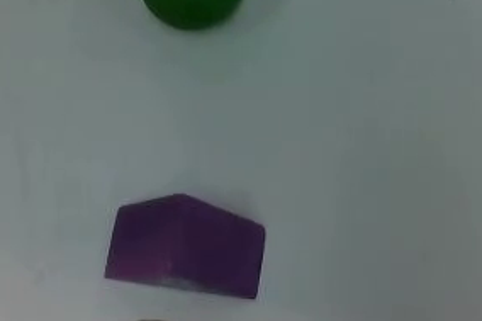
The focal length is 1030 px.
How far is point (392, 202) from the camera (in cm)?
39.9
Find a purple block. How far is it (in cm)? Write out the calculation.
Location: (177, 240)
Edges: (114, 232), (262, 253)
Apparent span = sqrt((262 - 114)**2 + (253 - 232)**2) = 149 px
Real span ~ 5.7 cm
Depth = focal length * real span / apparent span = 1030 * 5.7 / 149 = 39.4 cm
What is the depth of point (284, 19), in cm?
43.4
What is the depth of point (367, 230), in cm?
39.5
